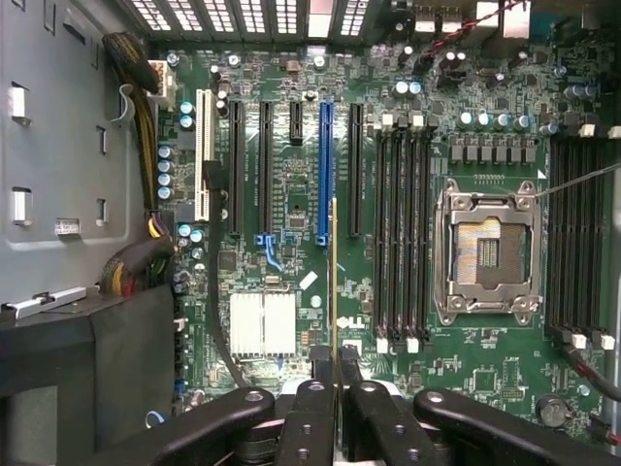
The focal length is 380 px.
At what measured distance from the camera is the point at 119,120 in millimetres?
214

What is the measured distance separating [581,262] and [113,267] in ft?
0.991

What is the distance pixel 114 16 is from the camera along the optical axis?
211mm

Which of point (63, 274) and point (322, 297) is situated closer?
point (63, 274)

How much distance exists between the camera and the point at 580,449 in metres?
0.078

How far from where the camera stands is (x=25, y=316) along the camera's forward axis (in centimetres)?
13.9

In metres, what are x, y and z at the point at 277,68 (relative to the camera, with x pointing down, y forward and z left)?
(-0.116, 0.262, 0.022)

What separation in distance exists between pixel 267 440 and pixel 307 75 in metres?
0.234

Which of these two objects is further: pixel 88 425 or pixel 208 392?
pixel 208 392

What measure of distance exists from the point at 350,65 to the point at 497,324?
8.26 inches

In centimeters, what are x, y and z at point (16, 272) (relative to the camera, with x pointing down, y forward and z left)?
(1.3, 14.0, 10.9)

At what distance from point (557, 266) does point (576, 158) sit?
0.254ft

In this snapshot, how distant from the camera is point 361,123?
25.5cm

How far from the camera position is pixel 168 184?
0.255m

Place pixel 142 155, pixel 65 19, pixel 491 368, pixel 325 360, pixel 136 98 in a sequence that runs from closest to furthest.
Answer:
pixel 325 360
pixel 65 19
pixel 136 98
pixel 142 155
pixel 491 368

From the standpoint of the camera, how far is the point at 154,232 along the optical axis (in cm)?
22.8

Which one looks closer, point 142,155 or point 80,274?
point 80,274

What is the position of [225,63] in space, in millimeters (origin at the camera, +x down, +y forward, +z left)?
(-119, 261, 57)

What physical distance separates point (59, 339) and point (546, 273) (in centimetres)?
29.2

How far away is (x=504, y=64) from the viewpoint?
0.872 feet

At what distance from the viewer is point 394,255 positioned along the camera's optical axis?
10.44 inches

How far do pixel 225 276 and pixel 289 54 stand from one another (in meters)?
0.159

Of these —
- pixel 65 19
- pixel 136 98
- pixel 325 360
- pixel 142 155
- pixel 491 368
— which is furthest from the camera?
pixel 491 368
